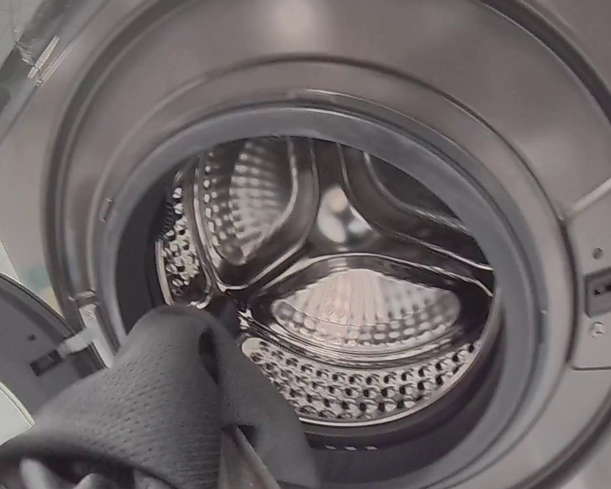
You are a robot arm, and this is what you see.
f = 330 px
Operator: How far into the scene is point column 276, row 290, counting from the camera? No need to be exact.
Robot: 0.56m
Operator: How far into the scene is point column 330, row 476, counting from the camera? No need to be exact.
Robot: 0.27m
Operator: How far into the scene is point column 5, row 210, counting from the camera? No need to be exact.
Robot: 0.25m
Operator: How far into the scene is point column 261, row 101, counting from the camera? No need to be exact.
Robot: 0.16m
